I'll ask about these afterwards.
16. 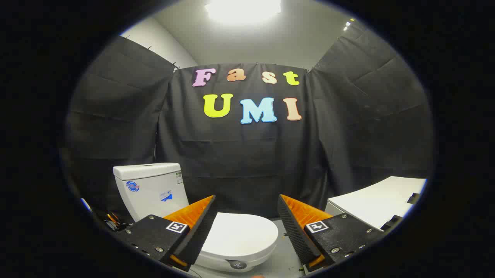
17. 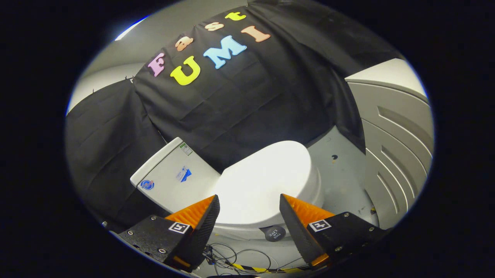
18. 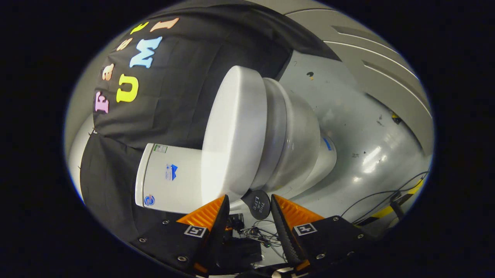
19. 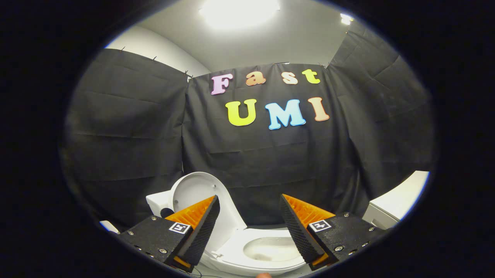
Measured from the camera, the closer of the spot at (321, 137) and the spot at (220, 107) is the spot at (321, 137).
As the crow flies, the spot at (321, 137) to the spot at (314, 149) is 6.5 inches.
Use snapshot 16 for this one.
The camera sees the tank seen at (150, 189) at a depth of 13.5 inches.
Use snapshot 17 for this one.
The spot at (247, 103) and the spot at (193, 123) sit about 21.1 inches from each other.
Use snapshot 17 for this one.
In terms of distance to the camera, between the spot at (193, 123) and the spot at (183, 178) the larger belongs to the spot at (193, 123).
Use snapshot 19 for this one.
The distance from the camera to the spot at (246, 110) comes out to 49.6 inches.
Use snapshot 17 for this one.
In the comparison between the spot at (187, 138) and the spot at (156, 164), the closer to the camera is the spot at (156, 164).
